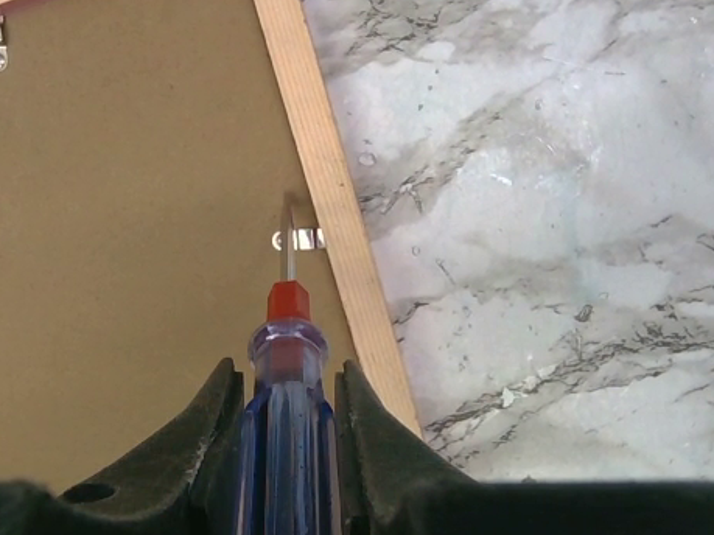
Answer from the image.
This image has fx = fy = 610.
### Find the depth of pixel (266, 153). I need it in cm.
around 22.7 centimetres

### Given pixel (203, 416) and pixel (336, 277), return the one farther from the camera.
pixel (336, 277)

### Q: distance between pixel (266, 153) and pixel (10, 434), in cm?
around 15.7 centimetres

### distance from camera to pixel (75, 90), in cm?
around 22.7 centimetres

### So how far is pixel (203, 416) from pixel (45, 22), in cm?
around 19.1 centimetres

### How far is pixel (10, 434) from me, looking through this camera, in cm?
around 24.1 centimetres

